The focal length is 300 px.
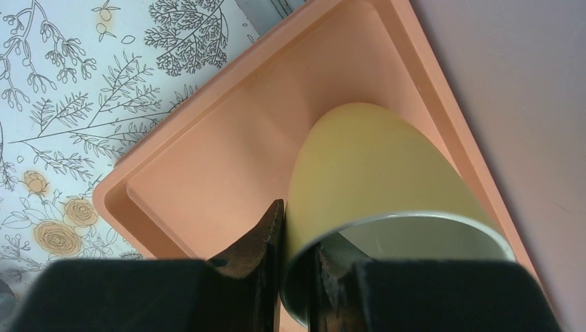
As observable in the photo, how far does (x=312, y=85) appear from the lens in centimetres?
18.4

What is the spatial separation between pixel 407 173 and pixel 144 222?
193 mm

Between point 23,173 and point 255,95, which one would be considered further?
point 23,173

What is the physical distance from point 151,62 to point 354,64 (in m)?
0.130

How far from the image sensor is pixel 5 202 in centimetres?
24.1

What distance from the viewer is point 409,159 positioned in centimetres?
10.4

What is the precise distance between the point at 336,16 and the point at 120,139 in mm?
171

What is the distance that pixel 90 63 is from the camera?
0.194 m

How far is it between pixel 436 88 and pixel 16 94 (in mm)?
272

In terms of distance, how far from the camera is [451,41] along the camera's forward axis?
15.1cm

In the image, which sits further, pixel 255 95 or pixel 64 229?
pixel 64 229

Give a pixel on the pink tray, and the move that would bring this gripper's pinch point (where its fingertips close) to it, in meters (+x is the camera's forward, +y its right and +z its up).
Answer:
(208, 187), offset (0.065, -0.062, 0.005)

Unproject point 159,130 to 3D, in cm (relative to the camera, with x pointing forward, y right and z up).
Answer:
(17.4, -7.9, 2.3)

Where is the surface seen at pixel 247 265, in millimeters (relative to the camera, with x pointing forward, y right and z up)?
(70, -12, -23)

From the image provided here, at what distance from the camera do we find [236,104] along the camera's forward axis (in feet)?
0.616

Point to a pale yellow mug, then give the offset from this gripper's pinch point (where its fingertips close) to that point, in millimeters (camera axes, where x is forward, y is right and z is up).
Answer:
(374, 159), offset (-44, 28, 22)

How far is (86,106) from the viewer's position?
0.206 m

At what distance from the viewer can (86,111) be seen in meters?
0.208

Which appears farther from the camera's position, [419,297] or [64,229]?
[64,229]
